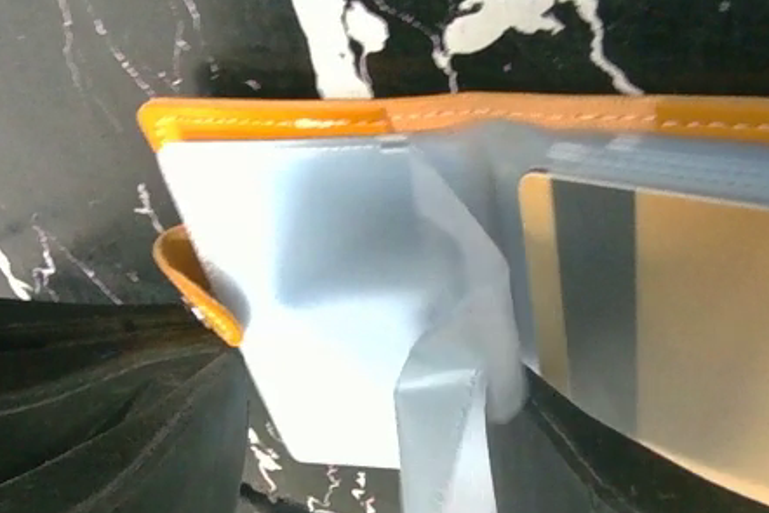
### How far apart are the fingertips and the gold card located at (722, 308)? I need it in millimeters.
67 mm

